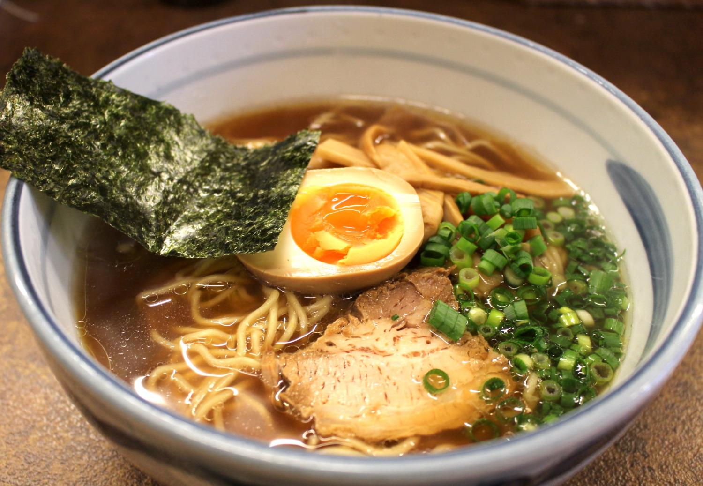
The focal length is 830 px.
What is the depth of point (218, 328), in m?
0.254
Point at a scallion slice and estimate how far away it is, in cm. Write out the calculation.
Position in the image: (447, 321)
Opposite edges: (432, 307), (463, 334)
Apparent size = √((463 − 432)² + (334 − 307)²) = 41 px
Real size ≈ 1.2 cm
Distance = focal length × real size / apparent size = 830 × 1.2 / 41 = 24.3 cm
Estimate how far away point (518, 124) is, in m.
0.313
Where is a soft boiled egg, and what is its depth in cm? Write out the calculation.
Position in the image: (343, 232)
Opposite edges: (254, 274), (416, 197)
Apparent size = √((416 − 254)² + (274 − 197)²) = 179 px
Real size ≈ 5.6 cm
Distance = focal length × real size / apparent size = 830 × 5.6 / 179 = 26.0 cm
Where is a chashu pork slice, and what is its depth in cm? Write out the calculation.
Position in the image: (387, 366)
Opposite edges: (269, 383), (489, 347)
Apparent size = √((489 − 269)² + (383 − 347)²) = 223 px
Real size ≈ 6.3 cm
Distance = focal length × real size / apparent size = 830 × 6.3 / 223 = 23.4 cm
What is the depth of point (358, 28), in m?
0.314
